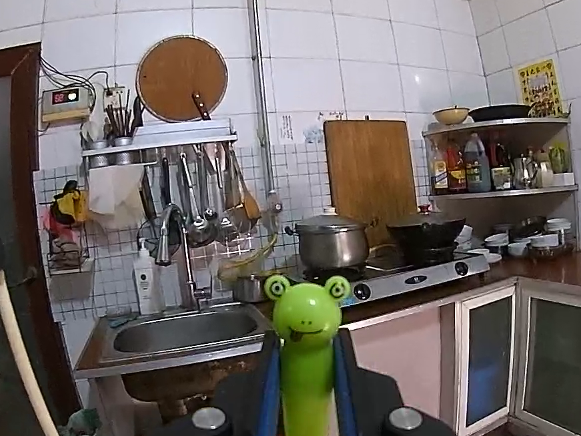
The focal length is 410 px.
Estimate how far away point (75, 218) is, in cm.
123.6
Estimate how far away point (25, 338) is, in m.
1.336
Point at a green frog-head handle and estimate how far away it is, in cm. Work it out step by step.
Location: (304, 308)
Edges: (305, 348), (306, 283)
Apparent size = sqrt((306 - 305)^2 + (348 - 283)^2) = 65 px
Physical size ≈ 1.8 cm
Depth = focal length * physical size / apparent size = 410 * 1.8 / 65 = 11.4 cm
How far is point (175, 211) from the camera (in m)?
1.365
